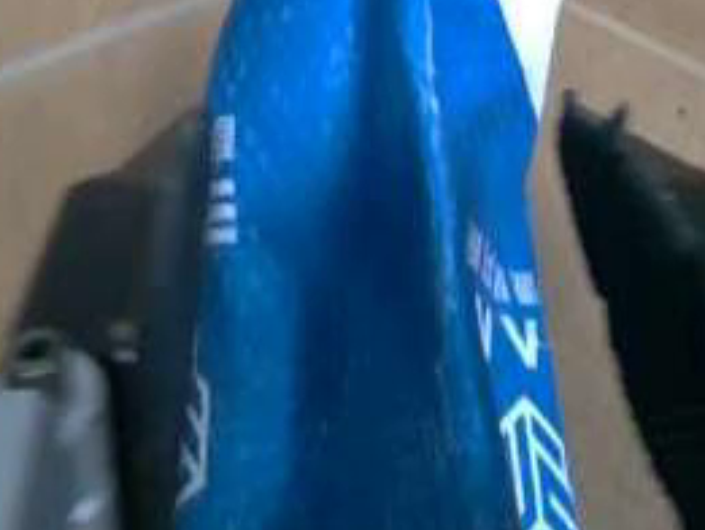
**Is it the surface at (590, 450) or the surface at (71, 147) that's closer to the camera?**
The surface at (590, 450).

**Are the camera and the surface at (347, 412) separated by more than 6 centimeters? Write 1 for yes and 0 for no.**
1

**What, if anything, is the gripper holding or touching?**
A shiny blue object with white markings is between the gripper's fingers, but it isn't clear whether they are touching it.

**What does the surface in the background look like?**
Plain tan-brown with pale lines

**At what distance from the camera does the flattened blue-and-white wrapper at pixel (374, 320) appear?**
12.4 centimeters.

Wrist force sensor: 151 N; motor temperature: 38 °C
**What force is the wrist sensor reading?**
151 N

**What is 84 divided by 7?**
12

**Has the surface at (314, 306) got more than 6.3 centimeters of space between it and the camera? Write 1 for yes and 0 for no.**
1

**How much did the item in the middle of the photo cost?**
Can't tell from the photo

